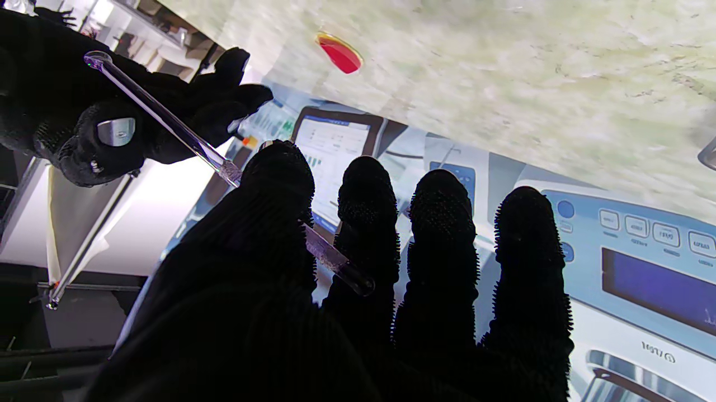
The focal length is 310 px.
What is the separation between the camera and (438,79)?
405mm

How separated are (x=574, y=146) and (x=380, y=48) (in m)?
0.283

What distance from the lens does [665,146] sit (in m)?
0.295

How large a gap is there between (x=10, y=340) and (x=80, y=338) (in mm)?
608

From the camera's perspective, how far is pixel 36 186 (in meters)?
2.484

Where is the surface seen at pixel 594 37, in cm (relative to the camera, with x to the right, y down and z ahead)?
(17.1, -11.6, 21.5)

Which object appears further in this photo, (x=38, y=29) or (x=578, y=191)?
(x=578, y=191)

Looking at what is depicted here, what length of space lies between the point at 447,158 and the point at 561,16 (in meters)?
0.490

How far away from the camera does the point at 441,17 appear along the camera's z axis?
0.279 m

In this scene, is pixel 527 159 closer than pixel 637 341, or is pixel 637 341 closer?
pixel 637 341

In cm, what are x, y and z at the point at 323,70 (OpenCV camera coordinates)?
(-6.4, -26.5, 62.6)

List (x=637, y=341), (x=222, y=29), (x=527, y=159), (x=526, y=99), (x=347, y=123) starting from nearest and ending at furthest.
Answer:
(x=526, y=99) → (x=637, y=341) → (x=527, y=159) → (x=222, y=29) → (x=347, y=123)

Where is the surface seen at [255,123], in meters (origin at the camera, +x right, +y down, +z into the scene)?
(-0.410, -0.318, 1.262)

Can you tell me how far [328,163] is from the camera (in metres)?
0.929

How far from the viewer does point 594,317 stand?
0.447 metres

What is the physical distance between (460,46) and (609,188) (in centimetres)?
35.8

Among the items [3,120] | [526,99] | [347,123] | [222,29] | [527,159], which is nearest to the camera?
[3,120]

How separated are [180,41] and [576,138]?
1861mm

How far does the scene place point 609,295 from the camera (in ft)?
1.470

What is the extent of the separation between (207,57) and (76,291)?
11.302 ft

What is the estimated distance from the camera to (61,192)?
1.717 meters

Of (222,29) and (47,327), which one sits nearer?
(222,29)

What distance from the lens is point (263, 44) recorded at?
25.58 inches
